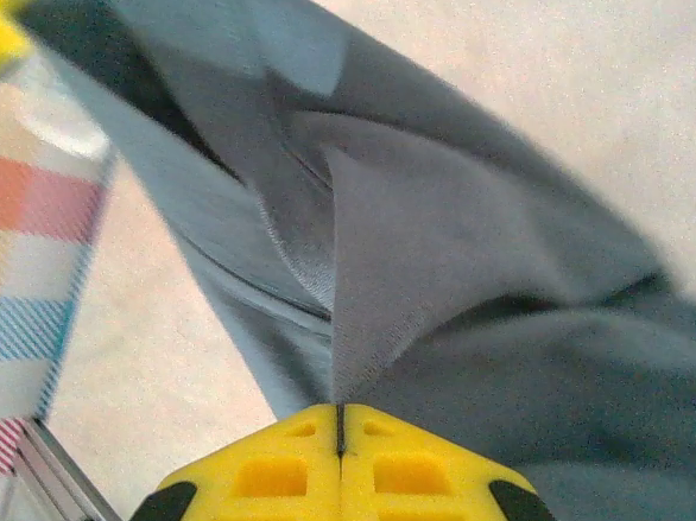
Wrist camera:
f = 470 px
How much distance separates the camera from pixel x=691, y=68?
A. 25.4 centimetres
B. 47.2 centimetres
A

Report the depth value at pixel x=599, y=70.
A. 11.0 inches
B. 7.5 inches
A

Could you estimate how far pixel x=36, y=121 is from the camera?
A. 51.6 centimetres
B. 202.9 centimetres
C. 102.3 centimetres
A

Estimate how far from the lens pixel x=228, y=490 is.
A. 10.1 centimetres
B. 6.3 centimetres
B

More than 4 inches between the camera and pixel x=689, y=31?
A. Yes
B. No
A

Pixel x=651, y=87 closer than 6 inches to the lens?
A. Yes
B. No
B

